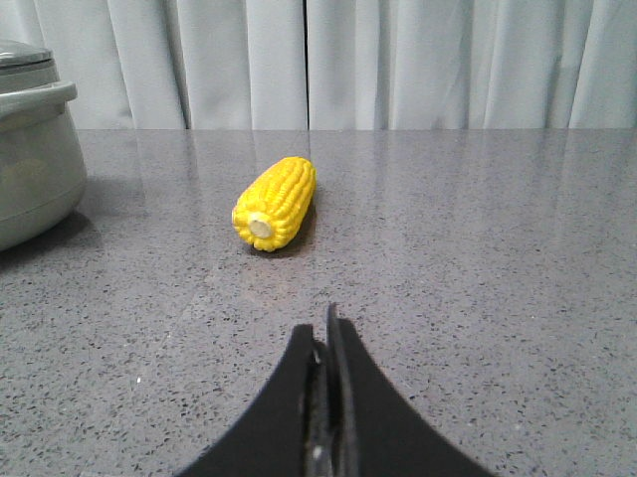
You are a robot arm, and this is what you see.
I need the distance from the fingertips to the corn.
(A) 106 centimetres
(B) 51 centimetres
(C) 25 centimetres
-> (C) 25 centimetres
Test item: indicate whether the pot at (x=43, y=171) is located left or right of the gripper.
(A) right
(B) left
-> (B) left
Along the gripper's forward direction, how far do the fingertips have left to the pot?
(A) 15 centimetres
(B) 27 centimetres
-> (B) 27 centimetres
